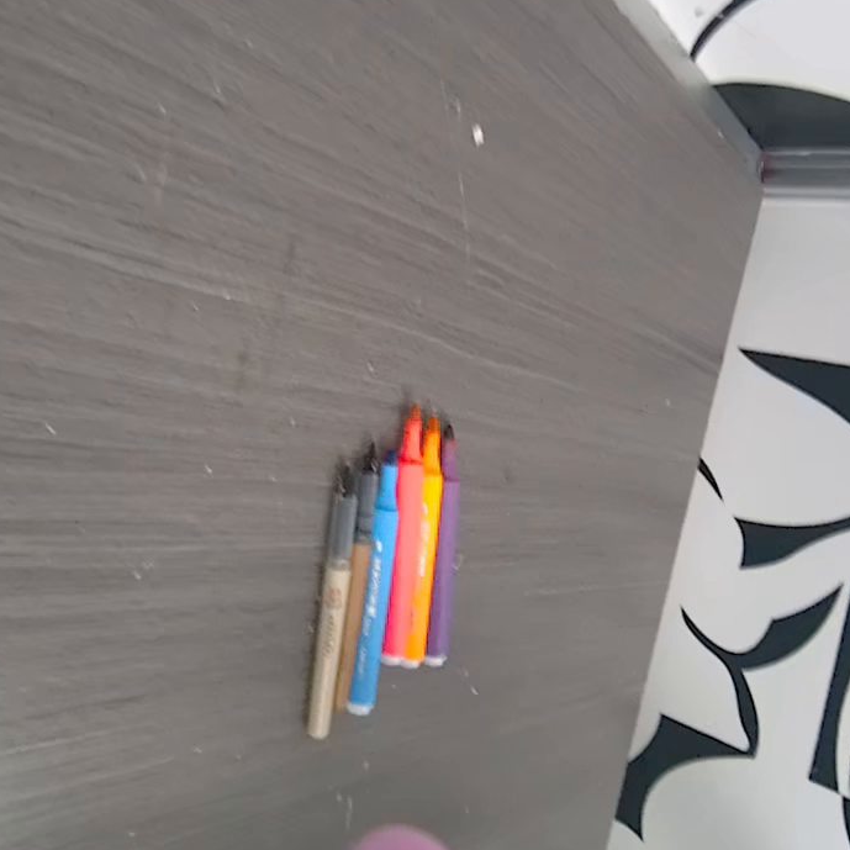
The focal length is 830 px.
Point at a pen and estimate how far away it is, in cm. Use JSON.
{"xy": [341, 503], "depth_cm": 37.8}
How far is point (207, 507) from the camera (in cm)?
32.7
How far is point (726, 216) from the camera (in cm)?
64.5
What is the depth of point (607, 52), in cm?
47.3
